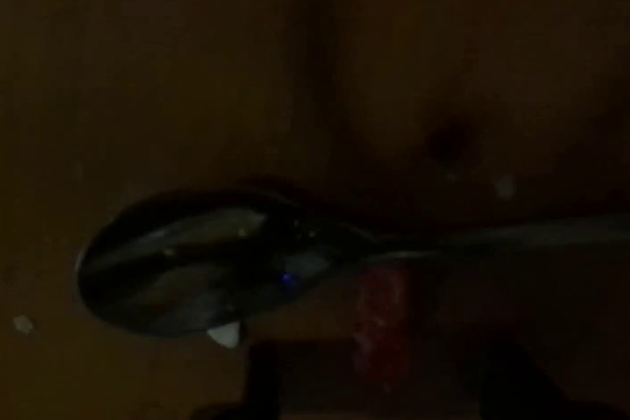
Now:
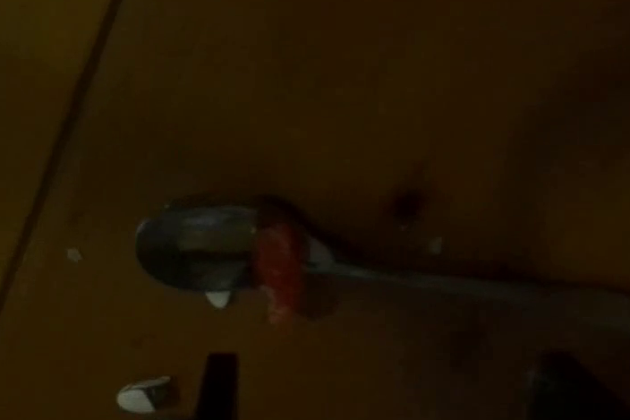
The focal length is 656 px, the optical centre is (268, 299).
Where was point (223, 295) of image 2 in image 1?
[230, 330]
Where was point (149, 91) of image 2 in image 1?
[48, 77]
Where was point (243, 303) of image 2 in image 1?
[258, 332]
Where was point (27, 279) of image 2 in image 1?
out of view
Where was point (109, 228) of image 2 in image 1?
[56, 278]
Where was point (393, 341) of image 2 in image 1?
[479, 335]
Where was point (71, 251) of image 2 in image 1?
[18, 320]
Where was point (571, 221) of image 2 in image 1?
out of view
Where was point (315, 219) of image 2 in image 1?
[325, 194]
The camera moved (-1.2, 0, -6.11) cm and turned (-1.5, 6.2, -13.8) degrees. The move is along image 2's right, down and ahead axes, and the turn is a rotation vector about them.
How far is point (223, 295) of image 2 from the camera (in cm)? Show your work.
Same point in image 1: (230, 330)
Lens distortion: small
Corrected for the turn = (230, 330) rotated by (1.5, -6.2, 13.8) degrees = (154, 295)
Disparity in x = 154 − 223 = -69 px
Pixels from centre = 154 − 268 = -114 px
Depth = (focal length × move right − pixels from centre × move ahead) / disparity = (656 × (-1.2) − (-114) × (-6.11)) / (-69) = (-787.2 − 696.54) / (-69) = -1483.74 / (-69) = 21.5 cm
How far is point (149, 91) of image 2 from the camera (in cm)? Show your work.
Same point in image 1: (48, 77)
Lens distortion: small
Corrected for the turn = (48, 77) rotated by (1.5, -6.2, 13.8) degrees = (29, -9)
Disparity in x = 29 − 149 = -120 px
Pixels from centre = 29 − 268 = -239 px
Depth = (focal length × move right − pixels from centre × move ahead) / disparity = (656 × (-1.2) − (-239) × (-6.11)) / (-120) = (-787.2 − 1460.29) / (-120) = -2247.49 / (-120) = 18.7 cm
